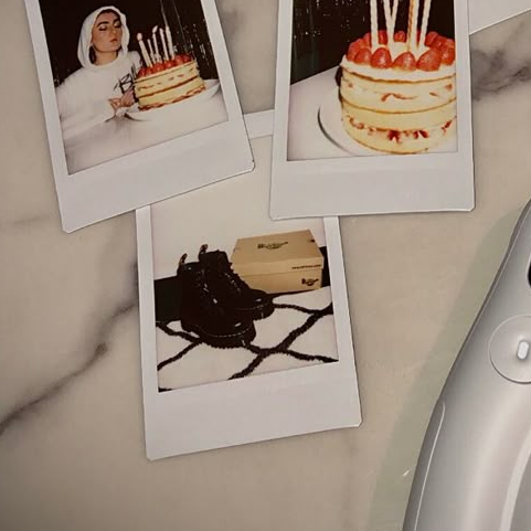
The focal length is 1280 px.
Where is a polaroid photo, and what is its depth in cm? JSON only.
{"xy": [240, 316], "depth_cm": 34.0}
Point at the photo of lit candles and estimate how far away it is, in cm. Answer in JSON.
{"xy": [374, 71], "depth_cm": 36.0}
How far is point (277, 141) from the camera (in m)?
0.36
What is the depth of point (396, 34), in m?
0.36
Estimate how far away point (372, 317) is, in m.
0.34
